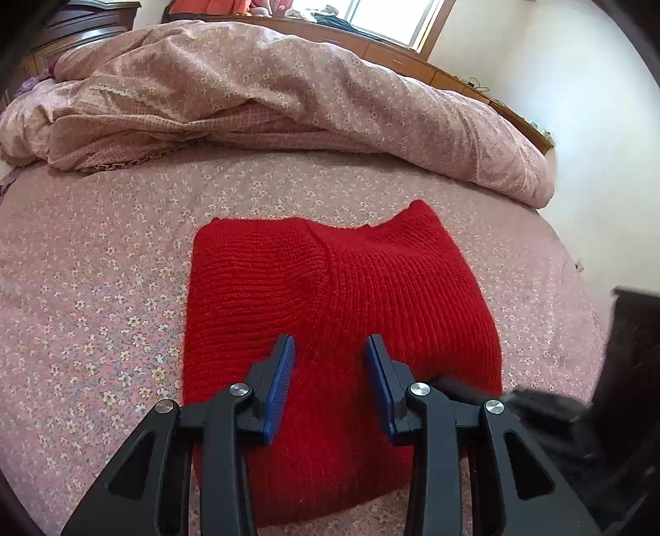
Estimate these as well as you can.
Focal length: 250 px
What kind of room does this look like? a bedroom
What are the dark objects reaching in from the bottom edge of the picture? black gripper fingers
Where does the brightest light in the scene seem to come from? a window at the top
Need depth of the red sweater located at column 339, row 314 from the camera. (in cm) 13 centimetres.
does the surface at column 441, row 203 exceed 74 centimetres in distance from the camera No.
